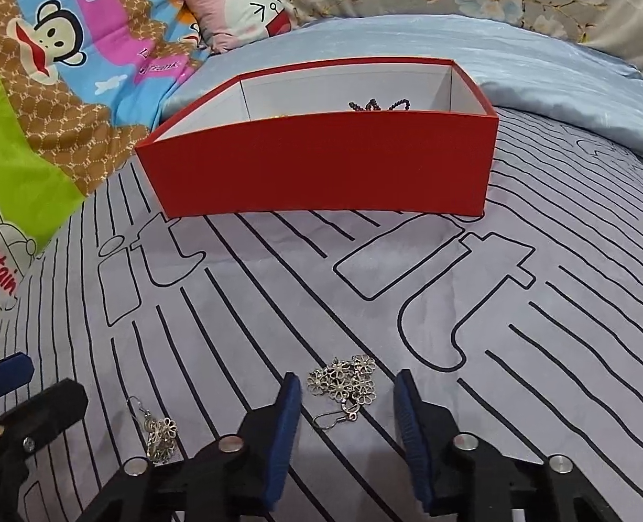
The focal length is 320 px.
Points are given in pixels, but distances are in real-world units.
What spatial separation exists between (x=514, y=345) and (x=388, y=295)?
6.4 centimetres

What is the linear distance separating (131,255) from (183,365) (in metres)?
0.118

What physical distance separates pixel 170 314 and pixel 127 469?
116 mm

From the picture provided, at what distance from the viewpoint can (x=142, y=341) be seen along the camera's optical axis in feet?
0.516

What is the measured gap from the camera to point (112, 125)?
42.4 centimetres

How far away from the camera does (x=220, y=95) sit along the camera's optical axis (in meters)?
0.287

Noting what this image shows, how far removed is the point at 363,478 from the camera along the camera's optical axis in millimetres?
96

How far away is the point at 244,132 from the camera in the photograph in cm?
17.0

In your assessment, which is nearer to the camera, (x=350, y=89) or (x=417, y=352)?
(x=417, y=352)

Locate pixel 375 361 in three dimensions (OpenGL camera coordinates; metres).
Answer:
(0.022, -0.041, -0.129)

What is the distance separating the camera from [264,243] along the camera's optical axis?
190 millimetres

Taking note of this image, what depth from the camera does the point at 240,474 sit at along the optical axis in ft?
0.217

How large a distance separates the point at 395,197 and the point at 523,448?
14.7 cm

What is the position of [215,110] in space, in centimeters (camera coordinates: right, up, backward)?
(-10.4, 14.9, -28.3)

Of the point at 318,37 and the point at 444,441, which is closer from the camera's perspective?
the point at 444,441

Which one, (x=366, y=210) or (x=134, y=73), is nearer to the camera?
(x=366, y=210)

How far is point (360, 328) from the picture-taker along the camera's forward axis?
14.1 cm

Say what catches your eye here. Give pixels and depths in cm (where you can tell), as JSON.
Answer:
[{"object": "red box", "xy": [321, 159], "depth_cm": 17.6}, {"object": "light blue blanket", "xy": [609, 91]}, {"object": "silver flower earring", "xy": [344, 381], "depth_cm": 12.5}]
